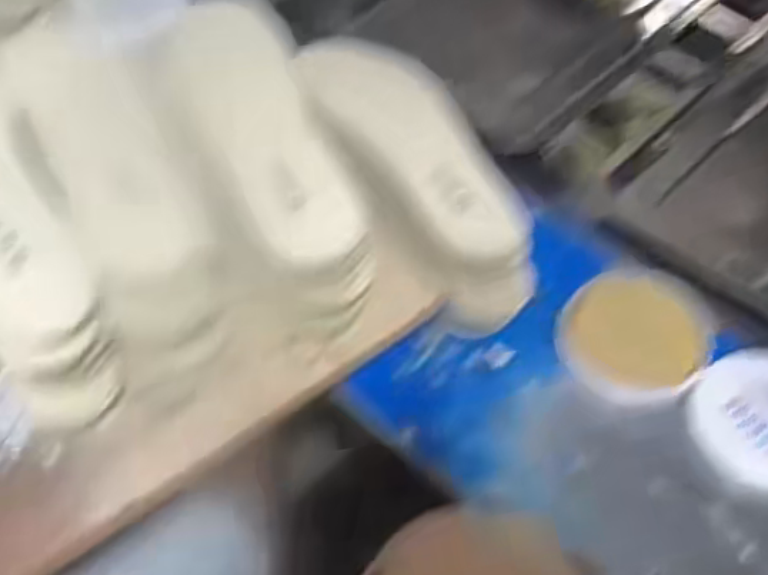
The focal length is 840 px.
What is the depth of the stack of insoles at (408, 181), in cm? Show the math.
Opposite edges: (332, 38), (518, 312)
True size ≈ 26.0 cm
Size in the image = √((518 − 332)² + (312 − 38)²) = 331 px
Distance = focal length × true size ÷ size in the image = 840 × 26.0 ÷ 331 = 66.0 cm
